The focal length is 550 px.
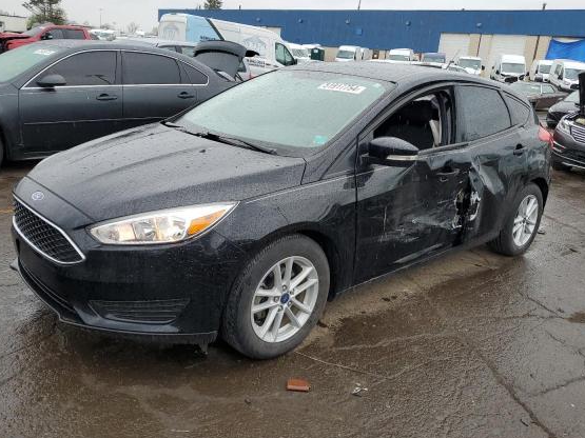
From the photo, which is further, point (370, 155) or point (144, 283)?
point (370, 155)

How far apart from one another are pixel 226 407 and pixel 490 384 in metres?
1.46

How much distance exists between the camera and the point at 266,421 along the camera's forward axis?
102 inches

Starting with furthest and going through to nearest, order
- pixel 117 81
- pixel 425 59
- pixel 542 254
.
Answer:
pixel 425 59 → pixel 117 81 → pixel 542 254

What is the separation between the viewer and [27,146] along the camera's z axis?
6.02 metres

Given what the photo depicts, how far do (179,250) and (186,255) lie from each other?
4 centimetres

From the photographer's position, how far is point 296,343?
124 inches

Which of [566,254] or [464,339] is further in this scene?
[566,254]

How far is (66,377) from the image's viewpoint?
9.06 ft

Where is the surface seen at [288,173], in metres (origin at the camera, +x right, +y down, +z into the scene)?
(-0.02, -0.24, 2.91)

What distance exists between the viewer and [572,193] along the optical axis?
8010 mm

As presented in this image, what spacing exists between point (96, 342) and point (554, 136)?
337 inches

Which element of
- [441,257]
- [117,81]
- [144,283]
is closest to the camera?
[144,283]

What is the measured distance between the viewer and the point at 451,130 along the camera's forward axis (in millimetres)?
3877

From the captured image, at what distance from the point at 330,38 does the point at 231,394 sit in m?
50.9

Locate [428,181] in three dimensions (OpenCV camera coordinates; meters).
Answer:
(0.88, -0.24, 3.56)

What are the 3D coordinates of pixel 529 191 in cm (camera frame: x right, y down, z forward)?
(207, -24, 478)

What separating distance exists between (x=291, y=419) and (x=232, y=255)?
828 mm

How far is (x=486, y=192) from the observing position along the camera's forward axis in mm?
4104

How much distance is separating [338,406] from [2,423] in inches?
60.2

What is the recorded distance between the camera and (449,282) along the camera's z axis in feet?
14.3

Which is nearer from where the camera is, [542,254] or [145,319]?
[145,319]

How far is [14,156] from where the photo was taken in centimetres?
600
